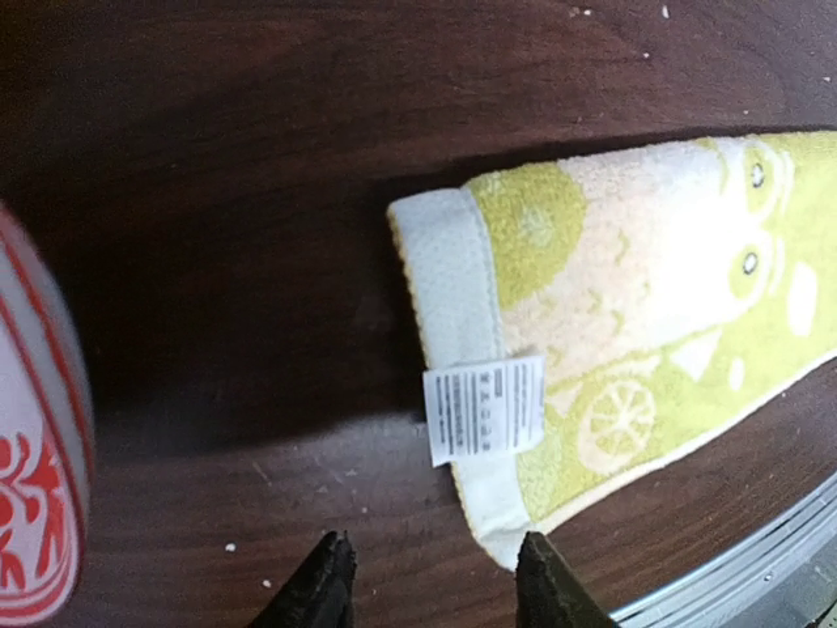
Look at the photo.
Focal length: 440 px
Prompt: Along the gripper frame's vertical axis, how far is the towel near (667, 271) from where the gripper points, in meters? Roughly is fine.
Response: up by 0.05 m

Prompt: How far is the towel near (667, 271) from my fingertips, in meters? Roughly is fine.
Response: 0.11 m

